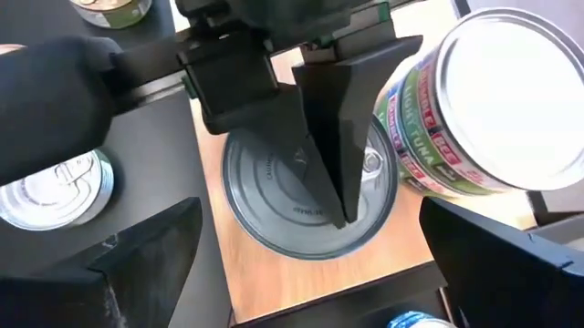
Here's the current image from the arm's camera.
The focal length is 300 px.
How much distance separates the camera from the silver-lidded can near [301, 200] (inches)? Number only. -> 5.5
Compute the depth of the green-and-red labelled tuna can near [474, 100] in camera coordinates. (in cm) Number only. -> 12.8
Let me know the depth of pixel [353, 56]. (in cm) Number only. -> 11.0
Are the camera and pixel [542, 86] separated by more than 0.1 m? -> yes
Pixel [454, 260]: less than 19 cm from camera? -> yes
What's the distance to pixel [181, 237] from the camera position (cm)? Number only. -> 8.8
